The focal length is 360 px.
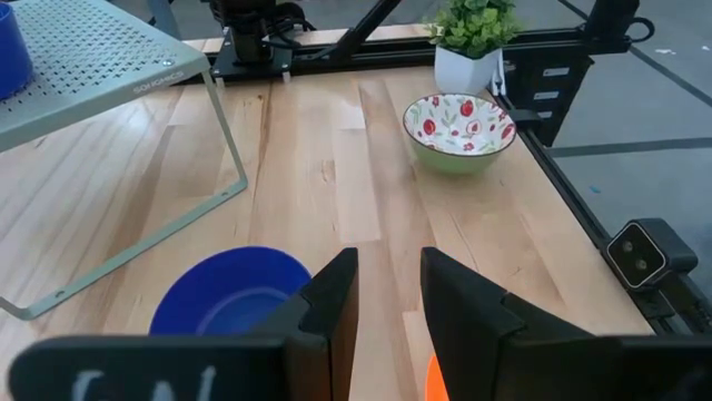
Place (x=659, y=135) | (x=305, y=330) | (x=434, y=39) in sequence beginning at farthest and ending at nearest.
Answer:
1. (x=659, y=135)
2. (x=434, y=39)
3. (x=305, y=330)

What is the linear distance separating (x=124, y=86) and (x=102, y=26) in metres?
0.14

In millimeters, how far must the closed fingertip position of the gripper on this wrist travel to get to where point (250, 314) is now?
227

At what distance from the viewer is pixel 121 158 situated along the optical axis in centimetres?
45.4

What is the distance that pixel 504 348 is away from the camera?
5.7cm

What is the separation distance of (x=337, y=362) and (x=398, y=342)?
0.755 ft

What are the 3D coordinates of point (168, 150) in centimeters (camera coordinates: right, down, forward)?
(-24.5, -6.8, 46.2)

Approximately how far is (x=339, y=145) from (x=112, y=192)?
27.0 centimetres

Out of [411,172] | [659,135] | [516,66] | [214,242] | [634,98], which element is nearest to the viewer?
[214,242]

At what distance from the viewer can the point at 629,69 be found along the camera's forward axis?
88.81 inches

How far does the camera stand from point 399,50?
609 mm

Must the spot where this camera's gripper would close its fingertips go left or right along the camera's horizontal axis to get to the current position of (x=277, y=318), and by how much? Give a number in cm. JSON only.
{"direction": "left", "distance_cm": 2.5}

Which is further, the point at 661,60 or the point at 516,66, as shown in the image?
the point at 661,60

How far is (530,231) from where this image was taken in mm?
354

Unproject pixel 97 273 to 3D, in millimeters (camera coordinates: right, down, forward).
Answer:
(-243, 65, 331)

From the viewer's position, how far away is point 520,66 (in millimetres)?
607

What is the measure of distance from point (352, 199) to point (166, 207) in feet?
0.66

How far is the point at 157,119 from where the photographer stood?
0.51 metres

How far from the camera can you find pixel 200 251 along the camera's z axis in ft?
1.14

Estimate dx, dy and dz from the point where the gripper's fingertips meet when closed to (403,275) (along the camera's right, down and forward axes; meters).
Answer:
(0.030, 0.045, 0.213)

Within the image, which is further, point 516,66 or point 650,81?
point 650,81

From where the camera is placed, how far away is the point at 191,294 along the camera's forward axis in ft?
0.92

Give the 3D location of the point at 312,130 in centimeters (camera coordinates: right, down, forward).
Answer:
(-6.2, -9.7, 48.2)

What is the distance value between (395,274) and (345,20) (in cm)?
284.7

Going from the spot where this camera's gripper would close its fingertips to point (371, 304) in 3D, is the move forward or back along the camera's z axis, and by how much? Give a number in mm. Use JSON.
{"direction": "forward", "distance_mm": 195}

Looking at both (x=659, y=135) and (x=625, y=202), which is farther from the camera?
(x=659, y=135)

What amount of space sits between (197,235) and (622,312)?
390 millimetres
